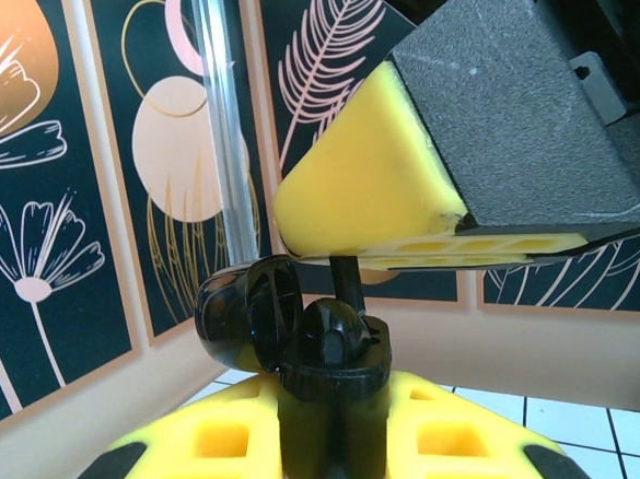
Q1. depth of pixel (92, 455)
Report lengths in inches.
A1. 23 inches

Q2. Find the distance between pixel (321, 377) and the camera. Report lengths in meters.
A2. 0.07 meters

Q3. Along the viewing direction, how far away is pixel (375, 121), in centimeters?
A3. 8 centimeters

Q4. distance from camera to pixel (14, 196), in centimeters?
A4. 51 centimeters

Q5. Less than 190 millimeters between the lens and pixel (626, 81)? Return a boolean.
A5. true

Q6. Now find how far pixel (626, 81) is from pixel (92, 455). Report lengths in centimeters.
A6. 71 centimeters

